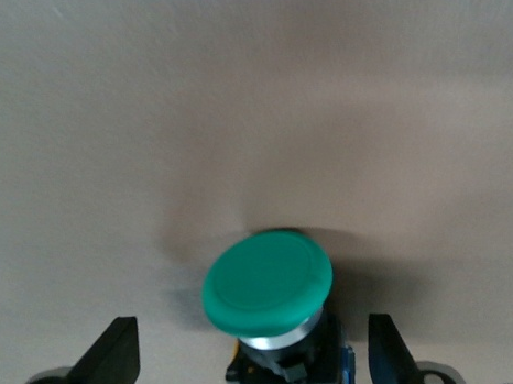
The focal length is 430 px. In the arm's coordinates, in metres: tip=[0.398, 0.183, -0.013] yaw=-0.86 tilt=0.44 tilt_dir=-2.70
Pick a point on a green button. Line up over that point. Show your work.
Green button: pixel (270, 282)
Spot straight below the gripper: (255, 327)
Offset right in the picture: about 0.011 m
Offset up in the picture: about 0.048 m
Picture right, in the arm's axes = (cos(yaw), sin(yaw)) = (cos(-0.86), sin(-0.86)) = (0.652, -0.758)
Picture up, in the arm's axes = (-sin(yaw), cos(yaw)) = (0.758, 0.652)
Move = offset right * picture right + offset up * picture up = 0.011 * (0.652, -0.758) + 0.048 * (0.758, 0.652) = (0.044, 0.023) m
Target = tip + move = (0.398, 0.183) + (0.044, 0.023) = (0.442, 0.206) m
Distance to move = sqrt(0.044^2 + 0.023^2) = 0.050 m
Lined up before moving (within 0.02 m)? 0.050 >= 0.02, so no
